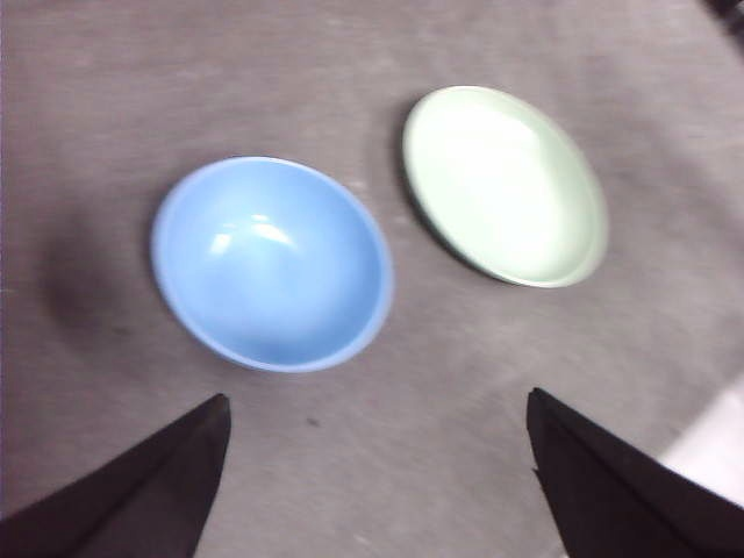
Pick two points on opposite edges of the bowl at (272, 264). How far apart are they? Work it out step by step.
Real size ≈ 14.5 cm
Edge pixels: (152, 264), (391, 264)
Apparent size = 391 − 152 = 239 px
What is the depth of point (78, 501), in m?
0.078
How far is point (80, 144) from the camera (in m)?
0.344
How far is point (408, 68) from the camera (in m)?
0.505
